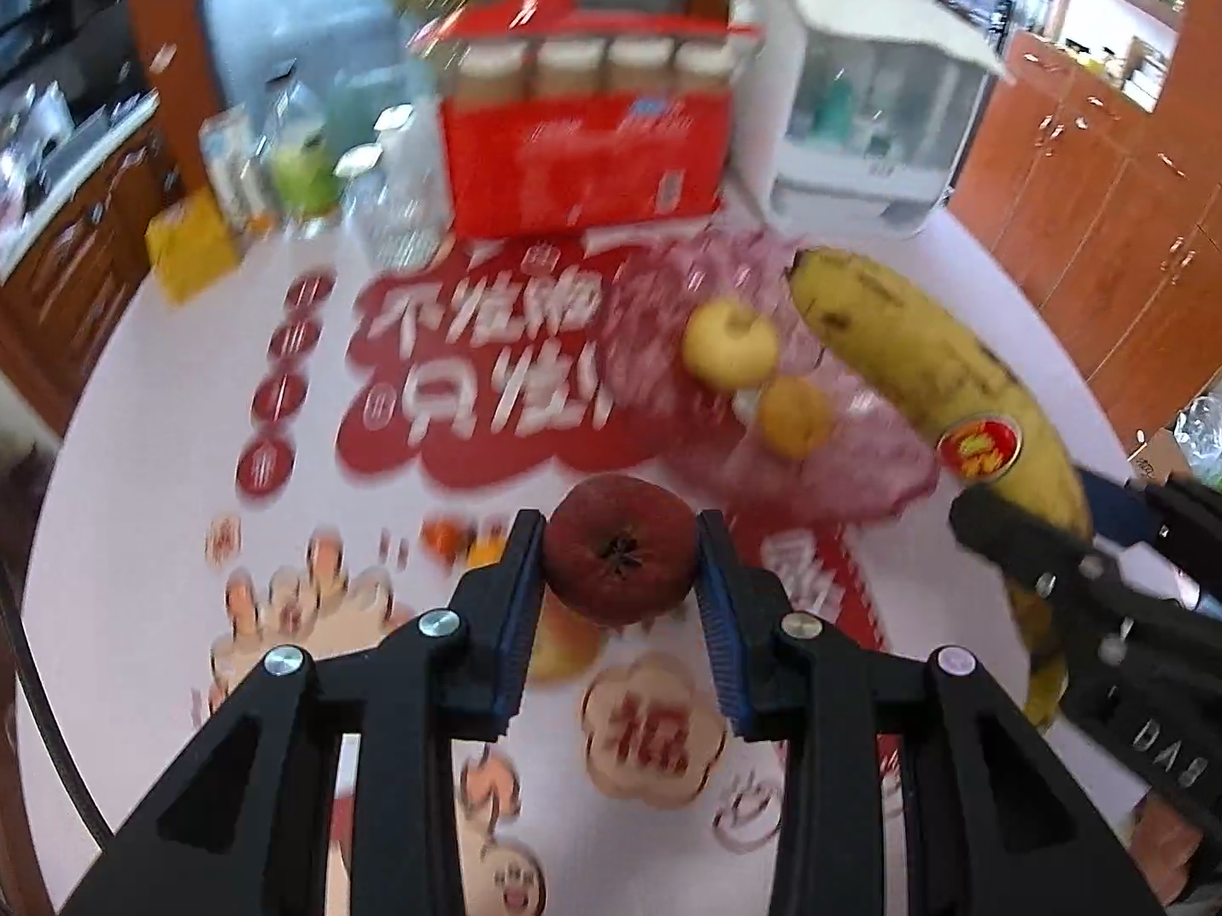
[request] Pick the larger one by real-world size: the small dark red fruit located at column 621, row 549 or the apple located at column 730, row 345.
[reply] apple
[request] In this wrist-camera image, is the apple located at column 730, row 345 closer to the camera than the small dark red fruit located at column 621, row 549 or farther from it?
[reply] farther
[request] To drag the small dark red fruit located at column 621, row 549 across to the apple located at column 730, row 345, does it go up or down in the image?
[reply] up
